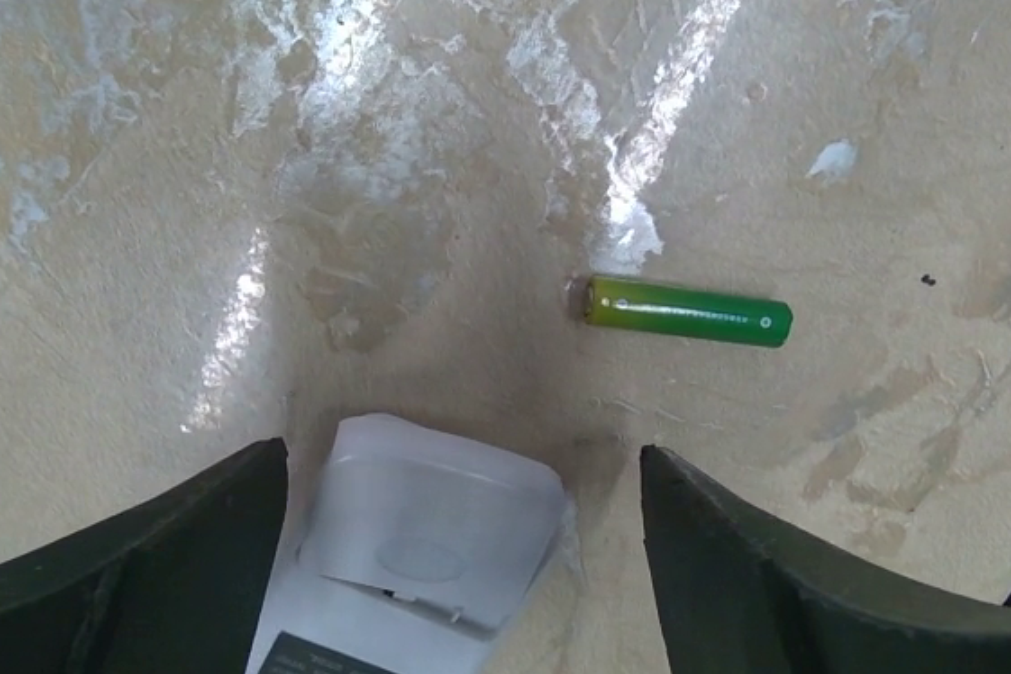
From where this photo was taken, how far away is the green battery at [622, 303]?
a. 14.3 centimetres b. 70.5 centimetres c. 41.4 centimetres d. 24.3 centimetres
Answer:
a
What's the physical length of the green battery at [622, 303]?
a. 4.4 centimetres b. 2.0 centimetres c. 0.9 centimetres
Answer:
a
